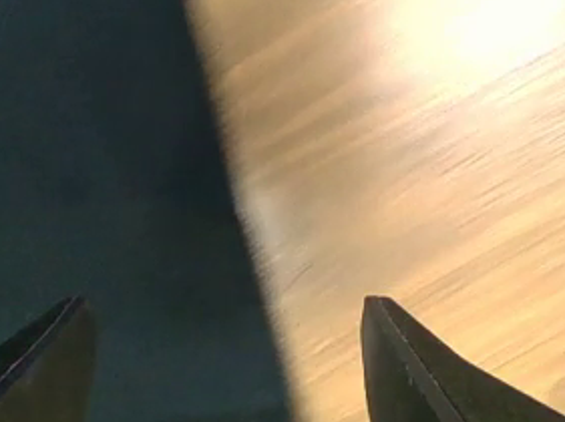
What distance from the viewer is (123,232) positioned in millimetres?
175

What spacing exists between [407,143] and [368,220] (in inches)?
0.77

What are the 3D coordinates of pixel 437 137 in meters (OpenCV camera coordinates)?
(0.033, -0.016, 0.169)

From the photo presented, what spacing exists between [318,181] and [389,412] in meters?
0.064

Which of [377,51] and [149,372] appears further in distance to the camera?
[149,372]

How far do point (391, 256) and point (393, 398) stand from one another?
67 mm

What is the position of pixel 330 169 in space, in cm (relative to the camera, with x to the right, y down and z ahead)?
(1.0, -0.9, 17.1)

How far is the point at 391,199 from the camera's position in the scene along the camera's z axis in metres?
0.175

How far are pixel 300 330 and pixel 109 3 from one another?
8.7 centimetres

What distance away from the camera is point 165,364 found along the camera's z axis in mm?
192

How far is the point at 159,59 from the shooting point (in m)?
0.158

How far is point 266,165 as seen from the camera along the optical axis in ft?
0.559

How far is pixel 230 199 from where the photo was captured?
0.567 ft

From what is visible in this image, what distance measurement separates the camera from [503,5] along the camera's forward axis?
157mm

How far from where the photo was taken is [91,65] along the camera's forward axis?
157mm

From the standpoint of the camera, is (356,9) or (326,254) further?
(326,254)

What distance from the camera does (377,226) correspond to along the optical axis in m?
0.178

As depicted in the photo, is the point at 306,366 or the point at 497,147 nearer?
the point at 497,147

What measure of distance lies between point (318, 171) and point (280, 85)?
0.021 meters

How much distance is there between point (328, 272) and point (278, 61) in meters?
0.051

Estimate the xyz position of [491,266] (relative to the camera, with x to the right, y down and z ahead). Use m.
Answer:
(0.048, 0.013, 0.183)
